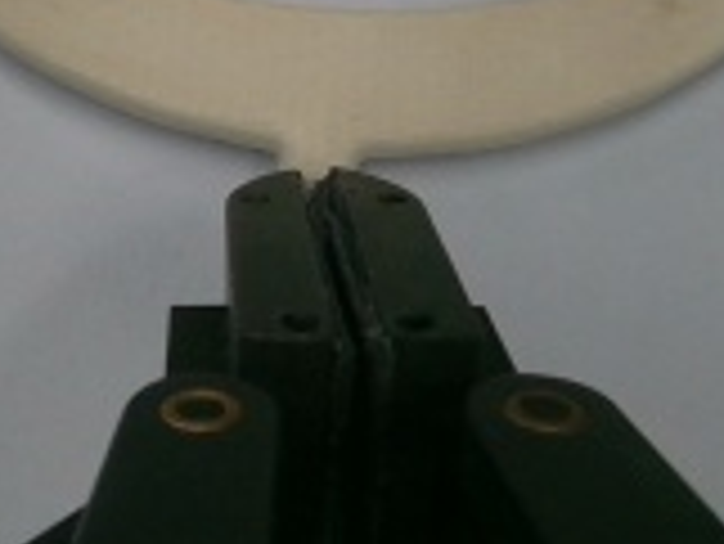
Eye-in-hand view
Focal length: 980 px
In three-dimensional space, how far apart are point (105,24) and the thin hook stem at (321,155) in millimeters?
36 mm
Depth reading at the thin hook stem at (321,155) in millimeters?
102 mm
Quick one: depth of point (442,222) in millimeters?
111 mm
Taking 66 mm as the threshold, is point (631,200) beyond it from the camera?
Yes
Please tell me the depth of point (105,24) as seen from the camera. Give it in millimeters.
117 mm
